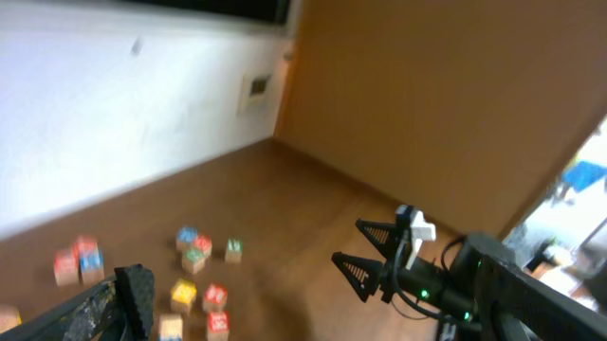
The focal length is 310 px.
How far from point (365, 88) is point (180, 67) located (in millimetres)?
573

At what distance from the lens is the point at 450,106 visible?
2.962ft

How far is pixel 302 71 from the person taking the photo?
1.102 meters

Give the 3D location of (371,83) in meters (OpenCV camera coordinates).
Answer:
(0.218, -0.283, 0.995)

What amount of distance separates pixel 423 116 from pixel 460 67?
0.543 feet

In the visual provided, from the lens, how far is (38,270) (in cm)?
50.6

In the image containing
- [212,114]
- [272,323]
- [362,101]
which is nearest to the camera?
[272,323]

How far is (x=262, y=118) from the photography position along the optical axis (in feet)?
3.673

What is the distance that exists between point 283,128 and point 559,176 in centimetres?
88.5

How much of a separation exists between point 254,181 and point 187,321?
0.466 metres

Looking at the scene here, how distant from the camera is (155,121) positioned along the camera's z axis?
2.345 feet

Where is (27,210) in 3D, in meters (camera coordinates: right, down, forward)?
(-0.509, 0.073, 0.563)

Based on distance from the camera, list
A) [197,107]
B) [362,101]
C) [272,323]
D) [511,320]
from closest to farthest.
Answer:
[511,320]
[272,323]
[197,107]
[362,101]

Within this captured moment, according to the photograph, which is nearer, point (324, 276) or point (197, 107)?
point (324, 276)

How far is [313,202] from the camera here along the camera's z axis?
90.0 centimetres

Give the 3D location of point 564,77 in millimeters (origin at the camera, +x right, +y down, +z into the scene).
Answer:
(648, -234, 757)

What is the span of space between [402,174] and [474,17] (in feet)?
1.619

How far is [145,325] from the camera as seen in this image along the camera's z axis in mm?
86

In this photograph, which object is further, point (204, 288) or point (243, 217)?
point (243, 217)

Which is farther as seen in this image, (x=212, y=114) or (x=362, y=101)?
(x=362, y=101)

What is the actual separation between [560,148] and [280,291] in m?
0.810

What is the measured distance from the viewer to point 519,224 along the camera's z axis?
90.9 centimetres

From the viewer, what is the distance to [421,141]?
3.192 feet
